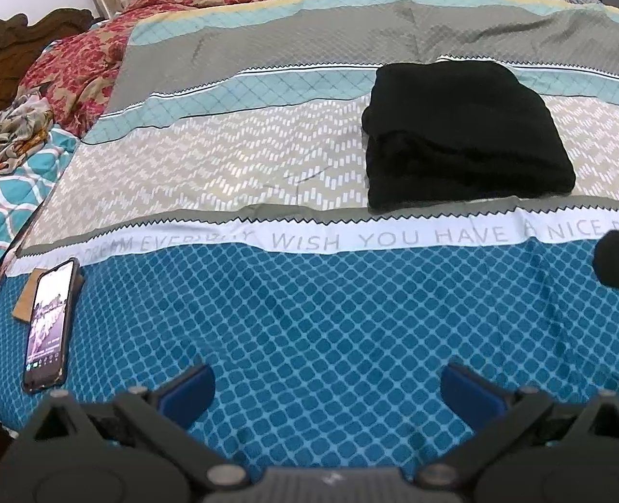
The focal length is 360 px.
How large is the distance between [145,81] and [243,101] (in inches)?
11.12

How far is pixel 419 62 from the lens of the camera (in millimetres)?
527

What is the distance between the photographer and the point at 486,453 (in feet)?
0.19

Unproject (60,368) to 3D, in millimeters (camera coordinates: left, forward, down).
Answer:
(244, 274, 106)

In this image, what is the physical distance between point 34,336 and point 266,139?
1.259 ft

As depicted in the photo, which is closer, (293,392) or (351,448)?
(351,448)

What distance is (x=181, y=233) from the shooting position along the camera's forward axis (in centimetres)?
35.9

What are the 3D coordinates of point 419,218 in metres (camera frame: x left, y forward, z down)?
(-0.099, 0.316, -0.031)

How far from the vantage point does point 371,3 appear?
61.5 cm

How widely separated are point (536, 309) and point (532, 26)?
0.60 m

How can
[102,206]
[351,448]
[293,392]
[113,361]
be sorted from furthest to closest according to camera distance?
[102,206] → [113,361] → [293,392] → [351,448]

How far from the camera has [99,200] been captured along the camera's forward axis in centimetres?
45.9

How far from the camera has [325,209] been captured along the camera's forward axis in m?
0.35

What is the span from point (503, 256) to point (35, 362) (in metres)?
0.46

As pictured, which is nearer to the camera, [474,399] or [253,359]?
[474,399]

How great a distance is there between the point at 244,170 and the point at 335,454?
32.8cm

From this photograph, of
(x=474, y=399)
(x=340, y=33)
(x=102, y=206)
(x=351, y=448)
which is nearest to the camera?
(x=474, y=399)

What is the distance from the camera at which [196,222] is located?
0.36m

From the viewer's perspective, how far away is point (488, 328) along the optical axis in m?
0.22

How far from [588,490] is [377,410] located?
17.5 centimetres

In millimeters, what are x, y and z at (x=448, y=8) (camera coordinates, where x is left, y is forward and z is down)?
(-266, 563, -498)

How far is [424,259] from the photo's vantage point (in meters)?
0.28
